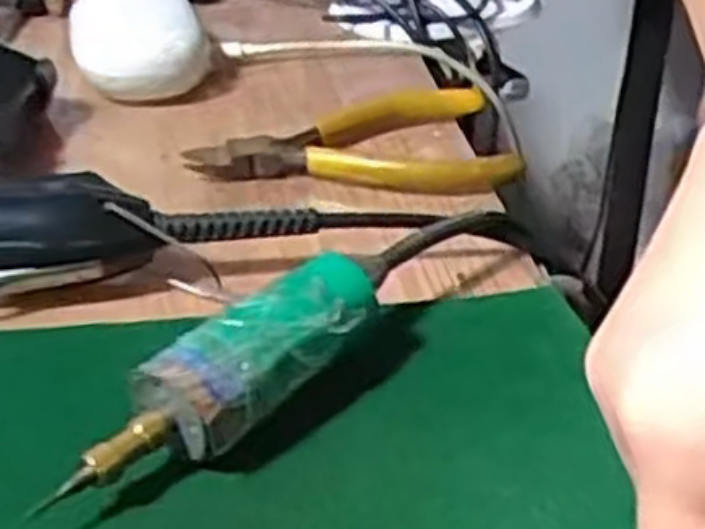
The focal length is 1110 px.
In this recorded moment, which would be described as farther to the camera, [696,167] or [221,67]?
[221,67]

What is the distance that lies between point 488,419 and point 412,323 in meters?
0.047

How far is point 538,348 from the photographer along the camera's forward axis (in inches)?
12.48

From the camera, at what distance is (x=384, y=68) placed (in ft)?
1.746

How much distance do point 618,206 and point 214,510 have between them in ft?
3.377

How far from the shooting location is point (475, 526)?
0.255m

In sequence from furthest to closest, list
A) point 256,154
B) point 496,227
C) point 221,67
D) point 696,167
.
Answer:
1. point 221,67
2. point 256,154
3. point 496,227
4. point 696,167

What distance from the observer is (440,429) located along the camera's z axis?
0.286 m

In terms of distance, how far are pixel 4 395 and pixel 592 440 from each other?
0.505 ft

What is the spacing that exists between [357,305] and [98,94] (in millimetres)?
230

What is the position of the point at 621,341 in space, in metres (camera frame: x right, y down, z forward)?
(0.047, 0.013, 0.190)

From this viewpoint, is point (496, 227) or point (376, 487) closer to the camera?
point (376, 487)

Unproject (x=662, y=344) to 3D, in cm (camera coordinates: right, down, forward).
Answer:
(5.2, 1.3, 18.2)

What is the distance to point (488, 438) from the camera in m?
0.282

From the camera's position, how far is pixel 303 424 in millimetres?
287

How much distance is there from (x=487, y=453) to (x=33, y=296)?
0.145 meters

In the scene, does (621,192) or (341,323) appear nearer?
(341,323)

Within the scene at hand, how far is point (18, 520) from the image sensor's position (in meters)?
0.260

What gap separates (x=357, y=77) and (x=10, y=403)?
0.915 feet

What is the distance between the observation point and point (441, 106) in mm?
460

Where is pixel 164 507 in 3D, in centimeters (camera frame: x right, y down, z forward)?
(-4.3, 5.5, 26.0)

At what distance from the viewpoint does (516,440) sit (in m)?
0.281

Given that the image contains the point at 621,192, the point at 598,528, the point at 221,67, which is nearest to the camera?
the point at 598,528
